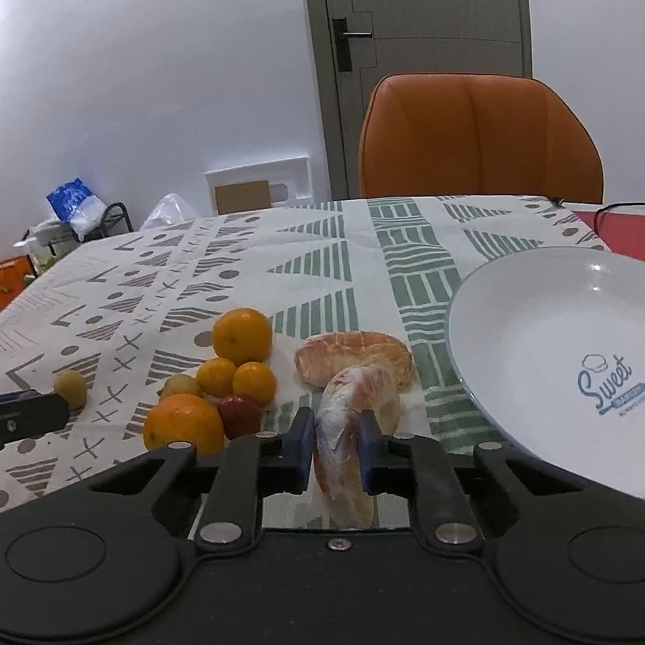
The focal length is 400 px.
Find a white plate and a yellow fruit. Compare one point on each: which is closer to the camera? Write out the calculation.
White plate: at (606, 365), depth ~ 20.3 cm
Yellow fruit: at (242, 334), depth ~ 23.2 cm
Comparison: 20.3 < 23.2
Answer: white plate
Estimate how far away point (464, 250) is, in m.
0.34
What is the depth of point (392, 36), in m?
1.25
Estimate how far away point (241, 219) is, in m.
0.47
